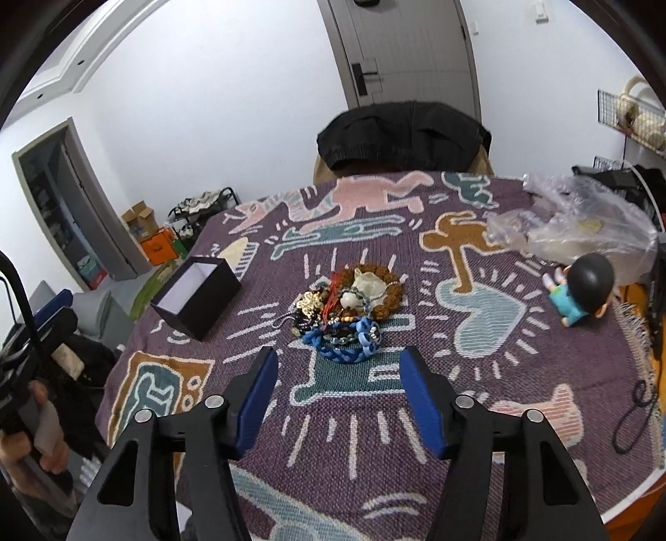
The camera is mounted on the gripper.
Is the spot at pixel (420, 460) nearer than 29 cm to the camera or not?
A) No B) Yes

B

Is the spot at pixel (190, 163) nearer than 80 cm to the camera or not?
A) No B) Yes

A

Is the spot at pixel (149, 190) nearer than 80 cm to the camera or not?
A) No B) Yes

A

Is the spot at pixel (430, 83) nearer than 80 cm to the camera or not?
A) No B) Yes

A

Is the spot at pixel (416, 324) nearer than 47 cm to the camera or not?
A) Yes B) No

A

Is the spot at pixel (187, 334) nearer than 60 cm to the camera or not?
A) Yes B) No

A

